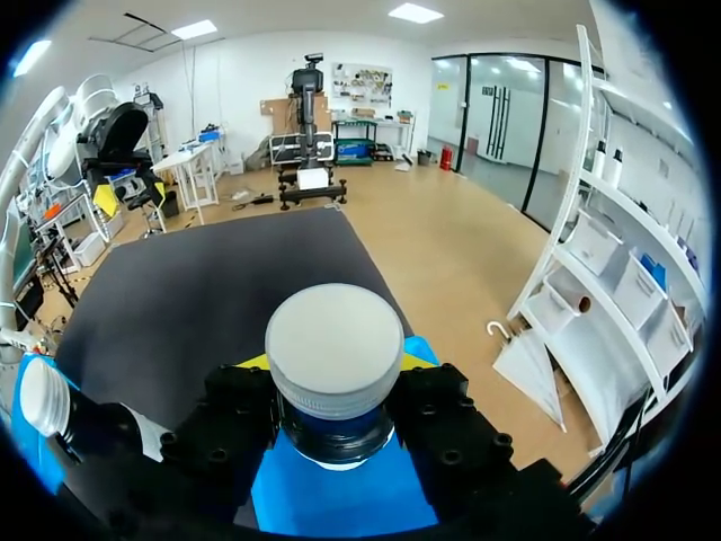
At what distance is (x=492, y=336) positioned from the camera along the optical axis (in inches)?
45.22

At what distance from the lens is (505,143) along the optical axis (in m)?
2.565

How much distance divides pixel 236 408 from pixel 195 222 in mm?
2626

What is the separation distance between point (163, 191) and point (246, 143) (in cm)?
390.2

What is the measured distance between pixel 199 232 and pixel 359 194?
2344mm

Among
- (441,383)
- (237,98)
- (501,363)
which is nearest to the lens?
(441,383)

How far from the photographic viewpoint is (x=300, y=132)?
210.4 cm

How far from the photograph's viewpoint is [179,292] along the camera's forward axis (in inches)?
13.30

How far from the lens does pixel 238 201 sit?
2518 mm

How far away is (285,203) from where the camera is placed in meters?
2.367

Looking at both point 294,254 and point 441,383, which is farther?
point 294,254

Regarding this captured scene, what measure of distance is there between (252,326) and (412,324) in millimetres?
1112

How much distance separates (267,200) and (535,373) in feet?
9.095

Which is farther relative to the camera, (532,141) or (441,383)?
(532,141)

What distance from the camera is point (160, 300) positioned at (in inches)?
12.49

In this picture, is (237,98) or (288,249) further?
(237,98)

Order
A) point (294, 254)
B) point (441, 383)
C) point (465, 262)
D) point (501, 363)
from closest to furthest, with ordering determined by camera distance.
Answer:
point (441, 383), point (294, 254), point (501, 363), point (465, 262)

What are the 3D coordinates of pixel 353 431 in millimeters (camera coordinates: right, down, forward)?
(2, 66, 77)

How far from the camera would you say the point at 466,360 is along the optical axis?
1.050 m

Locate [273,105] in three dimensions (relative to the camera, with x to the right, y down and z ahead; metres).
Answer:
(-1.165, -2.498, 3.029)

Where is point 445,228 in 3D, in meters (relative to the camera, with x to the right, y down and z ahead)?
(0.936, -0.337, 2.120)

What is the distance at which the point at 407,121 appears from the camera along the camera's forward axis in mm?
3768

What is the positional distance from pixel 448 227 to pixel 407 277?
0.921 metres
